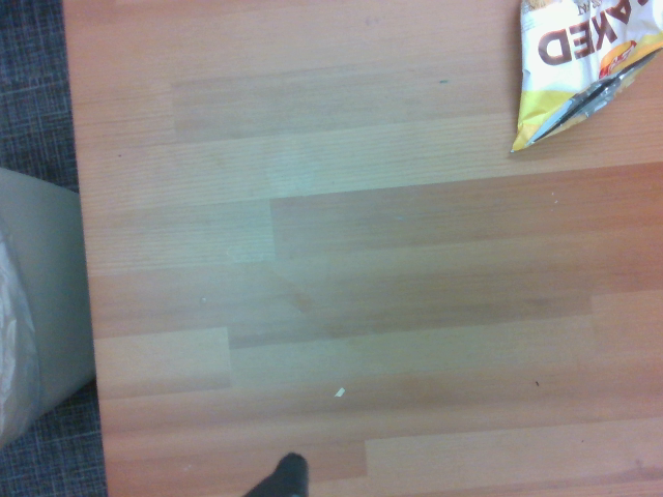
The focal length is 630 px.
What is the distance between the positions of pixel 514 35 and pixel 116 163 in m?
0.272

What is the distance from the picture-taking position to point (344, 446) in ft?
1.337

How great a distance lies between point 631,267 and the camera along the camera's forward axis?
408 millimetres

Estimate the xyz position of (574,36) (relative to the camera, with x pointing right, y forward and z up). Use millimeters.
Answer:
(150, 395, 128)

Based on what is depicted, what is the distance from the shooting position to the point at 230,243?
0.411 metres

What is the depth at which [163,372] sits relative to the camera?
41.0 cm

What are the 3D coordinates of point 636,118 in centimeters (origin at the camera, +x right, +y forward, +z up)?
(19.6, 41.0, 8.0)

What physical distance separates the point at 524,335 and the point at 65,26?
361 millimetres

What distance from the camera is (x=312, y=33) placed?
414 mm

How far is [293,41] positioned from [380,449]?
27.2 centimetres

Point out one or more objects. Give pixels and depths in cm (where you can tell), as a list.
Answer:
- trash bin (36, 300)
- chip bag (586, 68): 39.3 cm

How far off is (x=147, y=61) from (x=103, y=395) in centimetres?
21.9

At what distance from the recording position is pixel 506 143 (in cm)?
41.1

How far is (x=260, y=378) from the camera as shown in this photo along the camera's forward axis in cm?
40.9

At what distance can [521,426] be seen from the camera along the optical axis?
1.334ft
